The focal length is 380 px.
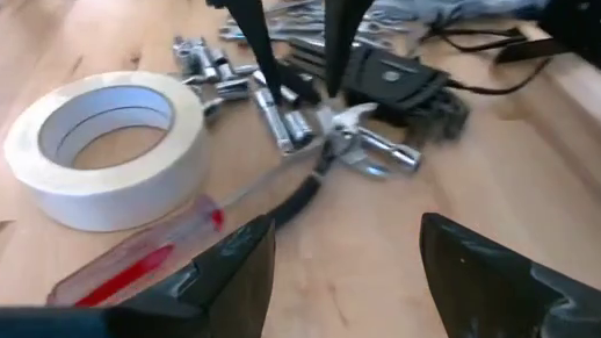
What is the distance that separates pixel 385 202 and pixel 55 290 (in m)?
0.197

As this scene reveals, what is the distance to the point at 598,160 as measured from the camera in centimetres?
28.5

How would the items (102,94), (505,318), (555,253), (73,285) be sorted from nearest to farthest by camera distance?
(505,318) < (73,285) < (555,253) < (102,94)

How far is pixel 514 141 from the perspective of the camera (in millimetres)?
297

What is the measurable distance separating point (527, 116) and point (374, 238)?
0.193 metres

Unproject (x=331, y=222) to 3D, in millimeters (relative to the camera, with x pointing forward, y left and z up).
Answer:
(240, -20, -34)

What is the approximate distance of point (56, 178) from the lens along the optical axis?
208mm

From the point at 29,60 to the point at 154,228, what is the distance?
0.823 feet

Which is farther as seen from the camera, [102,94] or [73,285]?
[102,94]

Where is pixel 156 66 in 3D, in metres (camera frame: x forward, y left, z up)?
(0.350, 0.133, 0.094)

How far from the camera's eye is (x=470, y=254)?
3.08 inches

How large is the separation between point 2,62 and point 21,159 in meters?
0.198

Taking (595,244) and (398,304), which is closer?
(398,304)

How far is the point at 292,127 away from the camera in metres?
0.281

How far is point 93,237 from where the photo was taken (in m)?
0.227

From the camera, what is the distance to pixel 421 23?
0.415 meters

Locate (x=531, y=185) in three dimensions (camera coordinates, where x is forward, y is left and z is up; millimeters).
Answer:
(266, -167, -12)

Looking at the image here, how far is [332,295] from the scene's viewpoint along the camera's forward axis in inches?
8.16

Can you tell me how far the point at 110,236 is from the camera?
22.8 centimetres

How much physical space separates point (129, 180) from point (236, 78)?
5.64 inches

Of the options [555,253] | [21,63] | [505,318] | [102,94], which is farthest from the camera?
[21,63]

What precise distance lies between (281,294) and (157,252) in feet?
0.234

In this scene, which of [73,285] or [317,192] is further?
[317,192]
